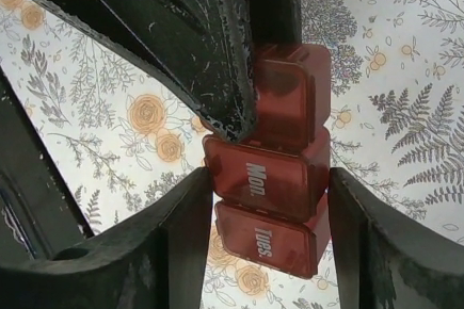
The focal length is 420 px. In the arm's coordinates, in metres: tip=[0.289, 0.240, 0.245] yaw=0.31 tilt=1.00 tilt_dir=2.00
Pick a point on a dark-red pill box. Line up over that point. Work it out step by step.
Dark-red pill box: at (286, 174)
Spot straight below the gripper: (268, 179)
Offset right in the picture ≈ 0.010 m
Offset up in the picture ≈ 0.002 m
Picture right, in the arm's axes = (cos(yaw), sin(yaw)) = (cos(0.31), sin(0.31)) = (0.952, 0.305)
Picture up, in the arm's axes = (-sin(yaw), cos(yaw)) = (-0.305, 0.952)
Move = offset right × picture right + offset up × picture up = 0.010 × (0.952, 0.305) + 0.002 × (-0.305, 0.952) = (0.009, 0.005) m
Goal = tip + move = (0.289, 0.240) + (0.009, 0.005) = (0.298, 0.245) m
Length of the move = √(0.009² + 0.005²) = 0.010 m
Lined up already (within 0.02 m)? 0.010 < 0.02, so yes
